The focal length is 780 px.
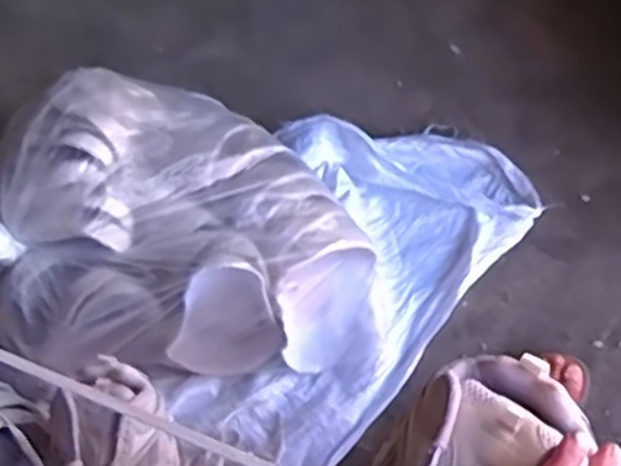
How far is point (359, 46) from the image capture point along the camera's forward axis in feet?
4.357

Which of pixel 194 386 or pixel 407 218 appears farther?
pixel 407 218

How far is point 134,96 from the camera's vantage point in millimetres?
1021

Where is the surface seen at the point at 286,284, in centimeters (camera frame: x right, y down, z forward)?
(-2.9, 6.1, 94.2)

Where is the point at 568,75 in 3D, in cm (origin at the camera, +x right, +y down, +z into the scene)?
(41.9, -25.5, 125.4)

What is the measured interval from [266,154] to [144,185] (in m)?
0.175

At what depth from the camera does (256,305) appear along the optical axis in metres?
0.942

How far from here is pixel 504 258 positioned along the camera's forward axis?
43.16 inches

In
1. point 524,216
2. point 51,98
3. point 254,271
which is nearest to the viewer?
point 254,271

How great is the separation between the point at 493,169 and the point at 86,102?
0.588m

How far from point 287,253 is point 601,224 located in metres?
0.480

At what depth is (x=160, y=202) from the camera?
0.939 metres

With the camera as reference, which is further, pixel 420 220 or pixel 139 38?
pixel 139 38

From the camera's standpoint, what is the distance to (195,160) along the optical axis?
0.981m

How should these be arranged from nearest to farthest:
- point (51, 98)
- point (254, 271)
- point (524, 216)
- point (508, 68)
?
point (254, 271) → point (51, 98) → point (524, 216) → point (508, 68)

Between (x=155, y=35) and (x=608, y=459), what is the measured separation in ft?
3.659

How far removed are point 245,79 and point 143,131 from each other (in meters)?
0.375

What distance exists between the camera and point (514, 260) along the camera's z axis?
1093 millimetres

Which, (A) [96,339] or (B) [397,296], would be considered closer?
(A) [96,339]

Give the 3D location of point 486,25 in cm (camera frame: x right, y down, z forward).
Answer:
(29.9, -35.3, 132.3)

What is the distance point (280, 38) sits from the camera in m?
1.350

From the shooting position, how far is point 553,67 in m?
1.266

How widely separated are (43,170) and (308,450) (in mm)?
459
